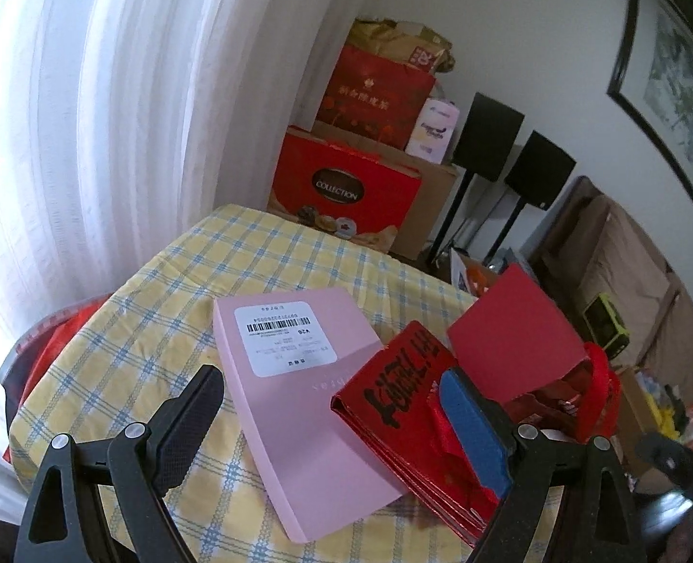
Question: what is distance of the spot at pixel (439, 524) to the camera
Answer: about 15.3 cm

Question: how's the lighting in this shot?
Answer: it's bright by the curtain on the left and dimmer toward the right side of the room.

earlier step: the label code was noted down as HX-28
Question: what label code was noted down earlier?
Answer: it was HX-28

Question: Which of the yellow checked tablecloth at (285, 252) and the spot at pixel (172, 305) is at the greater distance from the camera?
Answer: the yellow checked tablecloth at (285, 252)

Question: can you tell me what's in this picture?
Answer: a gripper's jaws reach over a table with a checked cloth, holding a flat pink box and red paper bags, with stacked boxes, two black speakers on stands and a sofa behind.

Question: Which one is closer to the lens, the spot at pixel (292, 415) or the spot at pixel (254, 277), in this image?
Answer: the spot at pixel (292, 415)

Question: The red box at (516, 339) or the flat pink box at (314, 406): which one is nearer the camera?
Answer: the flat pink box

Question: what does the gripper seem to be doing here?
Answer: handling a red paper bag on the table

